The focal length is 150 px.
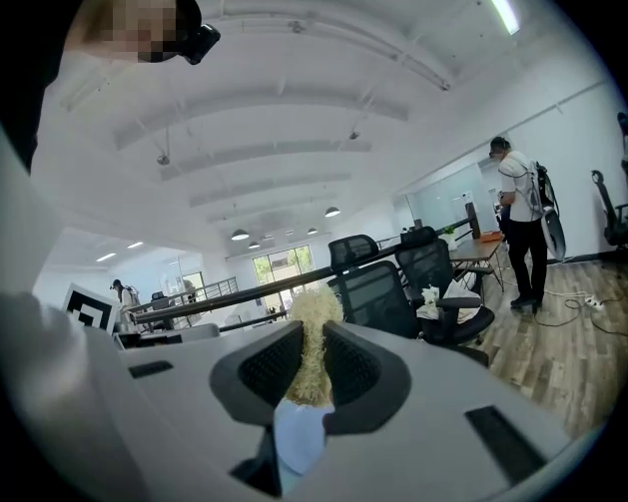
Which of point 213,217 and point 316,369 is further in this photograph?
point 213,217

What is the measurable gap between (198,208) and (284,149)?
3.277m

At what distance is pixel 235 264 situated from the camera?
6543 mm

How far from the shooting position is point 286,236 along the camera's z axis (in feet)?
22.770

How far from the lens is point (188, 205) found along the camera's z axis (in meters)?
3.613

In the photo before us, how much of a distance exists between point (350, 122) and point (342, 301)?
11.693ft

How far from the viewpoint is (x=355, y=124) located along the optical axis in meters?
2.595

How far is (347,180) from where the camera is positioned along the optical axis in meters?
4.900

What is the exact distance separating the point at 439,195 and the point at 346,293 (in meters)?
4.439

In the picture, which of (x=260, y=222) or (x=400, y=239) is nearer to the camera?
(x=400, y=239)

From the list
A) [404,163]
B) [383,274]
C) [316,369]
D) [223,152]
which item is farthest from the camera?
[404,163]

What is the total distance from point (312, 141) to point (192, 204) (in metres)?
3.923

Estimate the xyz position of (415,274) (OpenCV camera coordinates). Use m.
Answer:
(0.875, 0.212, 1.141)

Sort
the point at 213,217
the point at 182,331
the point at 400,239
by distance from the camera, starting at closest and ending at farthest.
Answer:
the point at 182,331, the point at 400,239, the point at 213,217

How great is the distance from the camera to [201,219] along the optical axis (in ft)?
14.580

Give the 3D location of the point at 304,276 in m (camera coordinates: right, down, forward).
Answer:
(-0.073, 0.190, 1.080)

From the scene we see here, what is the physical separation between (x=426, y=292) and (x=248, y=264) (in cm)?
700.7

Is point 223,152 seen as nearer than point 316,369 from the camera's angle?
No

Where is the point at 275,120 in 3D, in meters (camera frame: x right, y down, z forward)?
(-0.716, -2.415, 2.153)

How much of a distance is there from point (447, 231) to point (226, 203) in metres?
5.370

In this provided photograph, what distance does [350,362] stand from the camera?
7.4cm

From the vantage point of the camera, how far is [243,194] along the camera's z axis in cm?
410.5

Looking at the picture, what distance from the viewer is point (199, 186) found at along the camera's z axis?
121.89 inches
